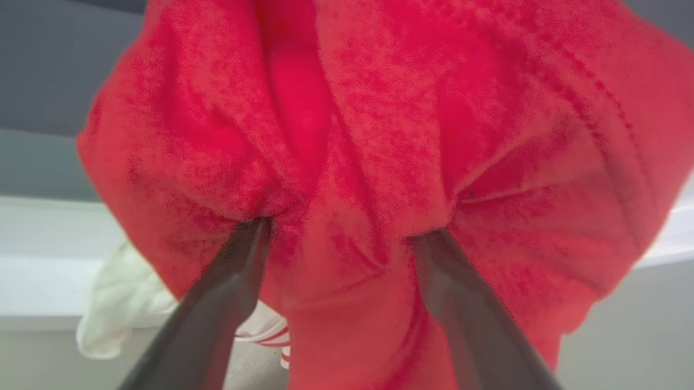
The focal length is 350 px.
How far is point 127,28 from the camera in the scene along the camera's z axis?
3.96 inches

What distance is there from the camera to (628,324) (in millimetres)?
423

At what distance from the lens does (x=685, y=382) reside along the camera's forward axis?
15.72 inches

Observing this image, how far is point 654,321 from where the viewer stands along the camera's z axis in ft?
1.403

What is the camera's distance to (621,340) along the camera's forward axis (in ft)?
1.356

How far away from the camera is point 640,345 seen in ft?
1.358

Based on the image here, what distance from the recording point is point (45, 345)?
0.345 meters

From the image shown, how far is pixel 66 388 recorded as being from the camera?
1.097 feet
